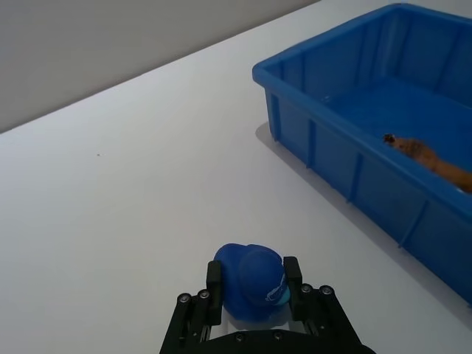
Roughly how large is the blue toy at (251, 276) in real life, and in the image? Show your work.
Physical size: about 3.9 cm
Opposite edges: (246, 245), (260, 321)
Size in the image = sqrt((260 - 246)^2 + (321 - 245)^2) = 77 px
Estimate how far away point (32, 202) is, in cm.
24.6
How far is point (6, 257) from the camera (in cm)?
21.0
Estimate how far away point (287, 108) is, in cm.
21.1
